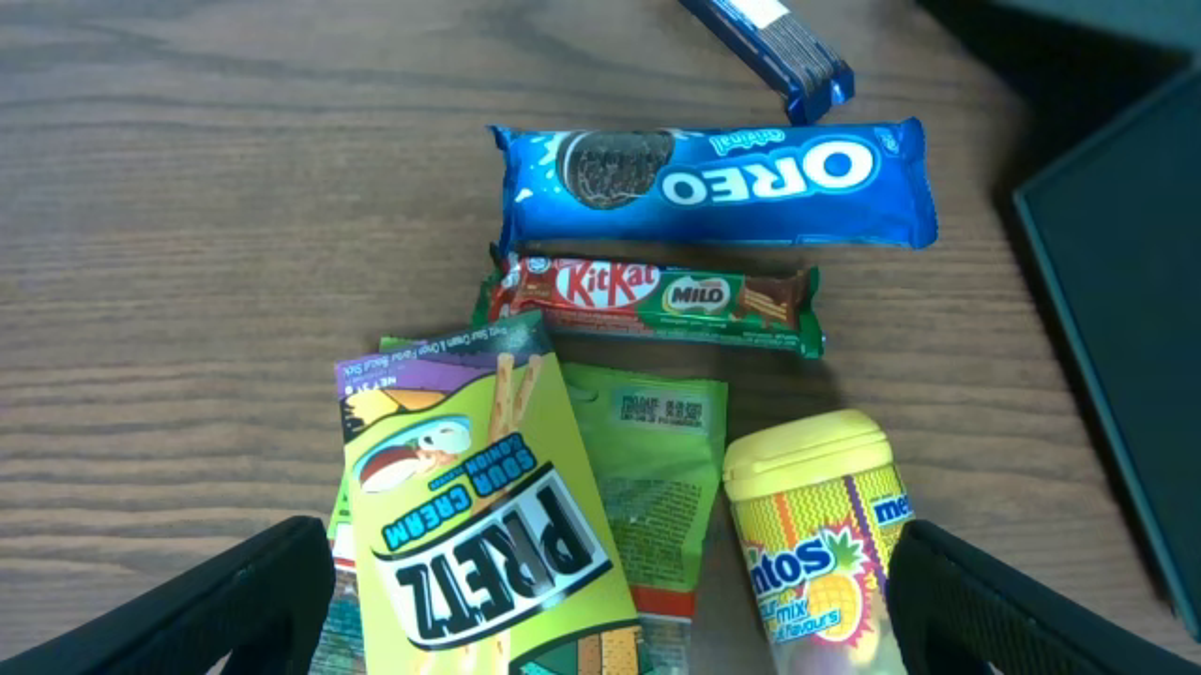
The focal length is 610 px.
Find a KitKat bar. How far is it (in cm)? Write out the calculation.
Position in the image: (655, 299)
Edge pixels: (478, 297), (816, 312)
Apparent span = √((816 - 478)² + (312 - 297)²) = 338 px
Real span ≈ 13.7 cm
Distance from the camera = focal length · real span / apparent span = 610 · 13.7 / 338 = 24.7 cm
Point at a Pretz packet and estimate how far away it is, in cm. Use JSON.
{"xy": [477, 507], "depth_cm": 19.7}
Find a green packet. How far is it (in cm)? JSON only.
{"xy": [646, 467], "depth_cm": 23.2}
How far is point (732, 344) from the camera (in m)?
0.253
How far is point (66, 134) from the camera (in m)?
0.281
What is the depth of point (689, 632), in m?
0.223
